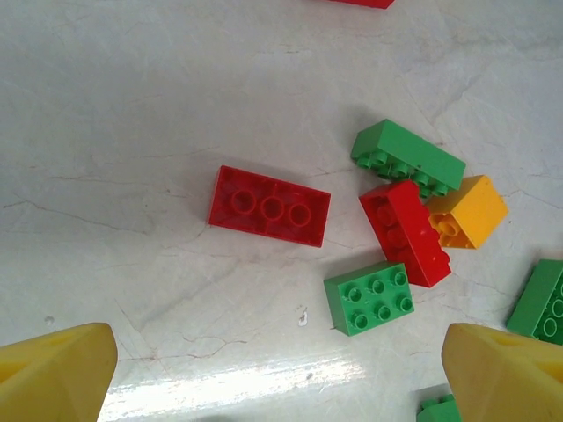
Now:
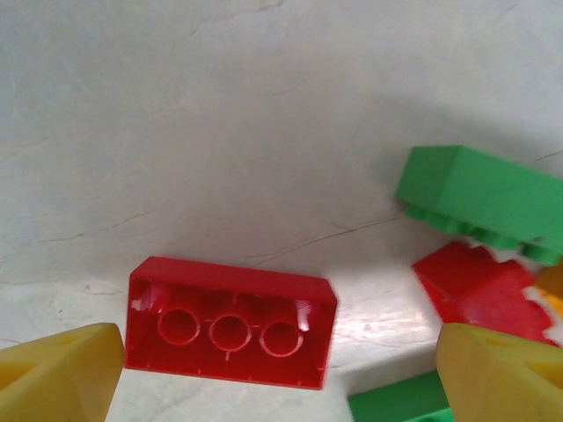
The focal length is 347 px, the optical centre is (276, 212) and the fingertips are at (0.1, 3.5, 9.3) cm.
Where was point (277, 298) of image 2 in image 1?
[298, 191]
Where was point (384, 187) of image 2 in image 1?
[345, 152]
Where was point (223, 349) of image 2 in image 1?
[268, 218]
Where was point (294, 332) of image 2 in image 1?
[307, 212]
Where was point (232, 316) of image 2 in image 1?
[274, 198]
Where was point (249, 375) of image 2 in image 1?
[282, 235]
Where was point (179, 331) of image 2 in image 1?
[242, 206]
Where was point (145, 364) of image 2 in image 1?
[221, 223]
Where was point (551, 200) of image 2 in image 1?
[423, 148]
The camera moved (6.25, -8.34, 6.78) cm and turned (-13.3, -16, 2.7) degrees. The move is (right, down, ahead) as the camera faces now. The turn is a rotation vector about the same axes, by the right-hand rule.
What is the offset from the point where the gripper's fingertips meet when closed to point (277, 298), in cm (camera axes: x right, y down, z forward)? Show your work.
In image 1: (298, 191)
Lens distortion: small
With the camera's turn undone = (298, 191) rotated by (13.3, 16, -2.7) degrees = (400, 99)
Disparity in y = 99 − 298 = -199 px
Pixels from centre = 99 − 212 = -113 px
Depth = (focal length × move down − pixels from centre × move ahead) / disparity = (347 × (-8.34) − (-113) × 6.78) / (-199) = (-2893.98 − (-766.14)) / (-199) = -2127.84 / (-199) = 10.7 cm
Right of the camera = (x − centre x) × depth / focal length = (277 − 276) × 10.7 / 347 = 0.0 cm
Down from the camera = (y − centre y) × depth / focal length = (298 − 212) × 10.7 / 347 = 2.7 cm
Offset = (right, down, depth) − fingertips = (0.0, 2.7, 10.7) − (0.1, 3.5, 9.3) = (-0.1, -0.8, 1.4) cm
Would closing now pinch that exact spot? no
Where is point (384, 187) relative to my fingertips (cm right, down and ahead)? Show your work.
In image 1: (345, 152)
Lens distortion: small
With the camera's turn undone = (345, 152) rotated by (13.3, 16, -2.7) degrees = (460, 45)
Disparity in y = 45 − 187 = -142 px
Pixels from centre = 45 − 212 = -167 px
Depth = (focal length × move down − pixels from centre × move ahead) / disparity = (347 × (-8.34) − (-167) × 6.78) / (-142) = (-2893.98 − (-1132.26)) / (-142) = -1761.72 / (-142) = 12.4 cm
Right of the camera = (x − centre x) × depth / focal length = (384 − 276) × 12.4 / 347 = 3.9 cm
Down from the camera = (y − centre y) × depth / focal length = (187 − 212) × 12.4 / 347 = -0.9 cm
Offset = (right, down, depth) − fingertips = (3.9, -0.9, 12.4) − (0.1, 3.5, 9.3) = (3.8, -4.4, 3.1) cm
Would closing now pinch that exact spot? no
